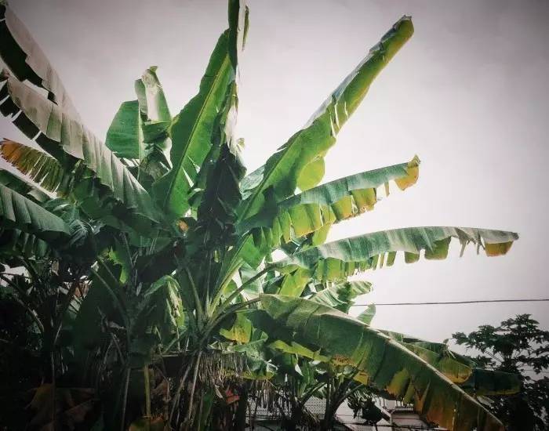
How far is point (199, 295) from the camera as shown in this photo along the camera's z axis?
4352mm

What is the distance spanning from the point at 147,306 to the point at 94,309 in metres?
1.29

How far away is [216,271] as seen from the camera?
175 inches

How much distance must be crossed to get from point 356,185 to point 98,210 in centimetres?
308

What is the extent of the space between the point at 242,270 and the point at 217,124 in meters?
2.72

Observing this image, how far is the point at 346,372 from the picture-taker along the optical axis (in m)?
7.16

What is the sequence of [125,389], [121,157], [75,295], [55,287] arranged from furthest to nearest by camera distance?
[75,295], [55,287], [121,157], [125,389]

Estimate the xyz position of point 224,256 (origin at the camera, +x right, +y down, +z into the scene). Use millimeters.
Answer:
(-687, 568, 4578)

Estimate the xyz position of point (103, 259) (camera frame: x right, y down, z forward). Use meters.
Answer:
(-2.52, 0.65, 4.90)

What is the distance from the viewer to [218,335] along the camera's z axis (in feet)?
16.4

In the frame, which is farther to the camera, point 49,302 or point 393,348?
point 49,302

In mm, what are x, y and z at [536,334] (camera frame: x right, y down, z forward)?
(8598, 3906, 10906)

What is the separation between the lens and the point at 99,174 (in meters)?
3.17

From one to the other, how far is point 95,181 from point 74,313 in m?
4.09

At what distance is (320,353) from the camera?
4.05m

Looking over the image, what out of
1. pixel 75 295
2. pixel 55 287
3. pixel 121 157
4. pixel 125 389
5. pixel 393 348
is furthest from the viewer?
pixel 75 295

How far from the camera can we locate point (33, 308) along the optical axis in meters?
5.90

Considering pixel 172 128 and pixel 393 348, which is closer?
pixel 393 348

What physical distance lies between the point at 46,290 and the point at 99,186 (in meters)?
3.03

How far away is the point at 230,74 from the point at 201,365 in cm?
346

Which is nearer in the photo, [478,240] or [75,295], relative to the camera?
[478,240]

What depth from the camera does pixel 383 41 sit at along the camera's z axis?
12.2 ft

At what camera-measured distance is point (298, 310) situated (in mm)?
3771
